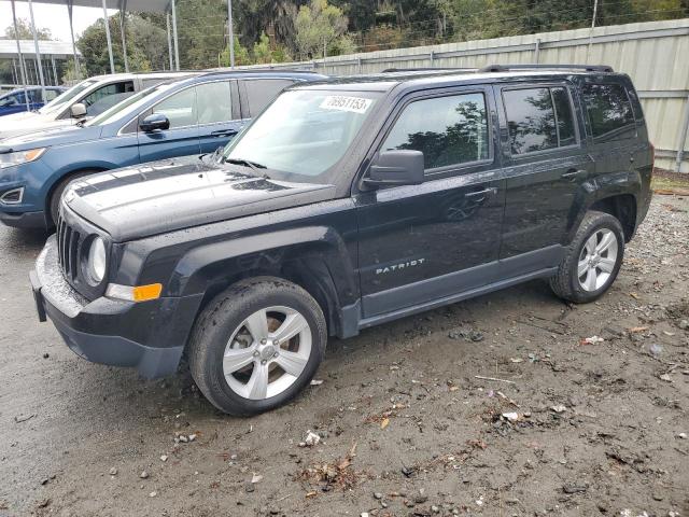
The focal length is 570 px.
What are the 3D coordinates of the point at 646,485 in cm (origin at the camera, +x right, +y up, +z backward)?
(146, -109, -277)

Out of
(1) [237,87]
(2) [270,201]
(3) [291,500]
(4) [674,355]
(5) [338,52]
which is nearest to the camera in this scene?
(3) [291,500]

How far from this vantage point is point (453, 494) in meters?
2.71

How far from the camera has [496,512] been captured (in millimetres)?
2600

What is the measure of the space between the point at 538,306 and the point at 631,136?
1.65 m

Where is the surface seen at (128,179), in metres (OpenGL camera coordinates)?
(-1.43, 0.52, -3.80)

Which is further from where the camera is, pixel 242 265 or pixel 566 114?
pixel 566 114

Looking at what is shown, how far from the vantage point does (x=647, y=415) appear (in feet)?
11.0

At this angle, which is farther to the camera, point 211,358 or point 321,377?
point 321,377

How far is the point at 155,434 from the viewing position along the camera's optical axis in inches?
126

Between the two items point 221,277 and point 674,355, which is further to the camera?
point 674,355

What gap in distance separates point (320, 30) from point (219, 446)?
124ft

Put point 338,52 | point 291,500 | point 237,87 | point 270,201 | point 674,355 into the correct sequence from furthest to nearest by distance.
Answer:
point 338,52 > point 237,87 > point 674,355 > point 270,201 > point 291,500

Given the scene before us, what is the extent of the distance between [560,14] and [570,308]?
24951mm

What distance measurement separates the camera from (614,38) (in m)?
10.5

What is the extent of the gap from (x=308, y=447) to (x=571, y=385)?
176 cm

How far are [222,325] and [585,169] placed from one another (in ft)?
10.2

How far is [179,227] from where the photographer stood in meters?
2.99

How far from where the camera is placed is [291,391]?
344 centimetres

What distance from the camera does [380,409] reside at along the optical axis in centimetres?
341

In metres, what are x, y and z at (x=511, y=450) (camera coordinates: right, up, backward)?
(0.88, -1.01, -3.03)

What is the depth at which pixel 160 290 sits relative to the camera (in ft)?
9.60

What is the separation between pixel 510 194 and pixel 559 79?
3.72ft
